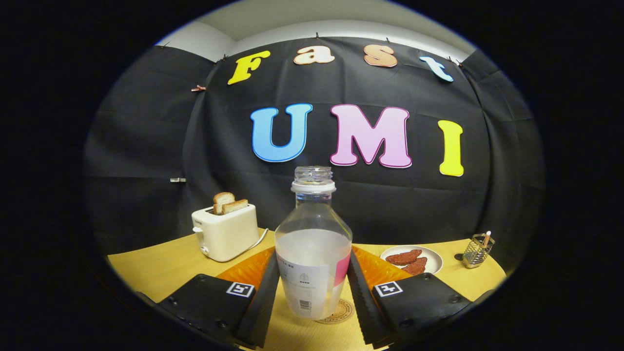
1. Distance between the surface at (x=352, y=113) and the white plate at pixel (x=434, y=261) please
roughly 70.7 cm
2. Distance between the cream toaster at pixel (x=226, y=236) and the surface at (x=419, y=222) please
roughly 73.7 cm
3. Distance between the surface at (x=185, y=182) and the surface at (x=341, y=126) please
roughly 109.1 cm
